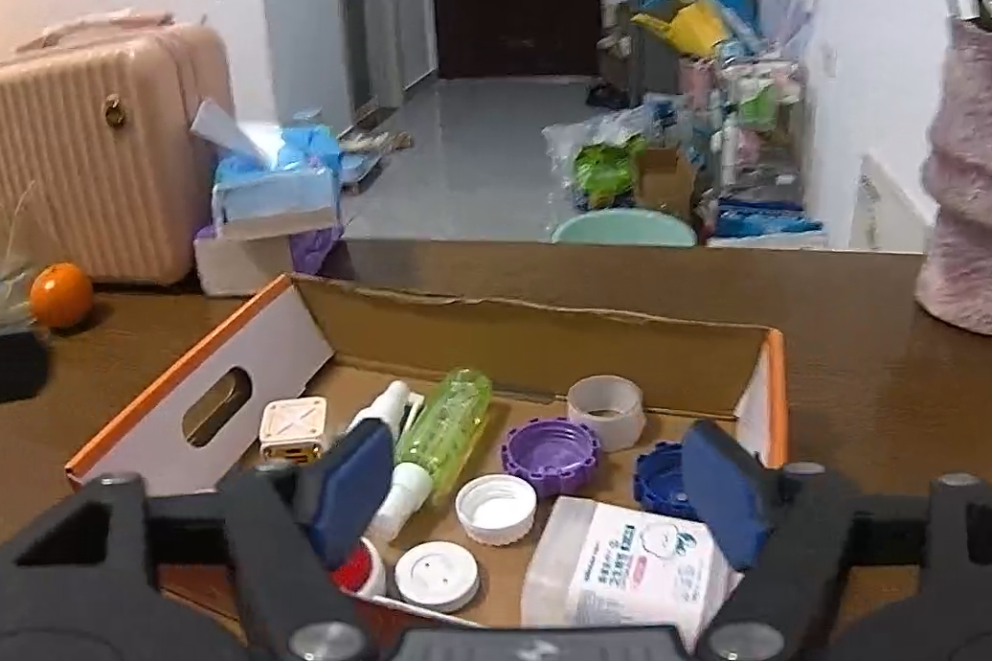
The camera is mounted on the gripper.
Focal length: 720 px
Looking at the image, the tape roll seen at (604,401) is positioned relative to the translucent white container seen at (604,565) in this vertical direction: up.
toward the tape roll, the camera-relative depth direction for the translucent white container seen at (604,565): farther
